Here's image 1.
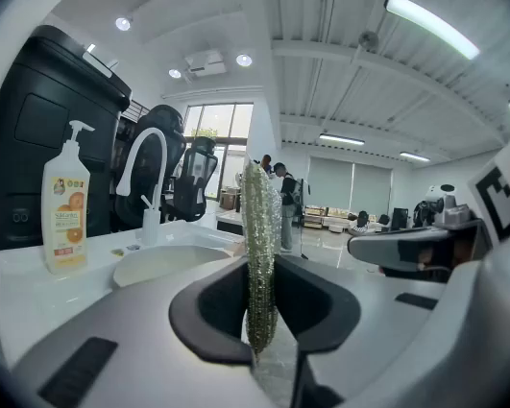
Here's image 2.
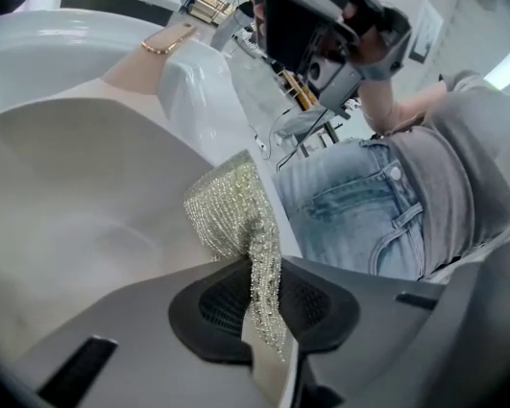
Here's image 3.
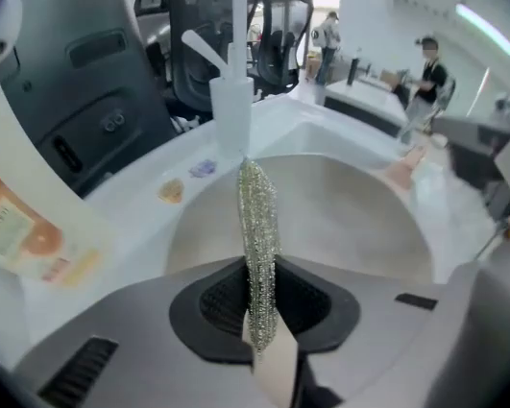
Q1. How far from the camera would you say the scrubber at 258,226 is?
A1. approx. 9 centimetres

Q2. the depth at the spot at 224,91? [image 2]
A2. approx. 17 centimetres

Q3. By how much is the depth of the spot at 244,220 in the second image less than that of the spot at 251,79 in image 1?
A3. 360 centimetres

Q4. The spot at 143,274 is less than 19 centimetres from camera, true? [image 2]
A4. yes

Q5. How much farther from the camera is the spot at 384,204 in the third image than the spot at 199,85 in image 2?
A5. 3 centimetres

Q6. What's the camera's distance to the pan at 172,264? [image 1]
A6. approx. 42 centimetres

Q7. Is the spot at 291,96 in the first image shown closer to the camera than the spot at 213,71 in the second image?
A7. no

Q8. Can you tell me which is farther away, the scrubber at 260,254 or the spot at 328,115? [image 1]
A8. the spot at 328,115

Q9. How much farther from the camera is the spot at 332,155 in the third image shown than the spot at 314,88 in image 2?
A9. 19 centimetres

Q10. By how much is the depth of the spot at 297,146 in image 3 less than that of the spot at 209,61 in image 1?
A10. 292 centimetres

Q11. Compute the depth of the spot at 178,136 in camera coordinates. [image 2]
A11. approx. 9 centimetres

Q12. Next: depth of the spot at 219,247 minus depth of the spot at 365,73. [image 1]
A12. approx. -69 centimetres

